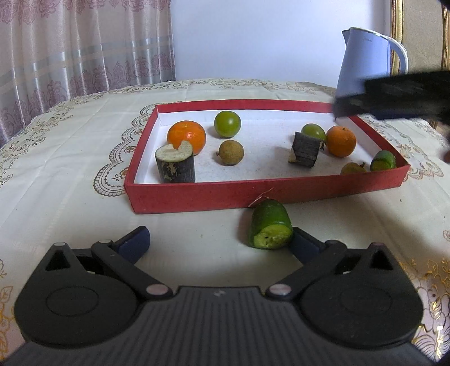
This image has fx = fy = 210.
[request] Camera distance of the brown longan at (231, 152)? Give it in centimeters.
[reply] It's about 21 cm away.
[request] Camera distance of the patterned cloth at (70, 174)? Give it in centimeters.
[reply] It's about 21 cm away.
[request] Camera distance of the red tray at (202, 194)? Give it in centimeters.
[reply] It's about 16 cm away.
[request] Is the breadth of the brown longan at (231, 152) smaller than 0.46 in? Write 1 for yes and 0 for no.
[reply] 0
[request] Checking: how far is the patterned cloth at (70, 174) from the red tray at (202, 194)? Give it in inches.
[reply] approx 7 in
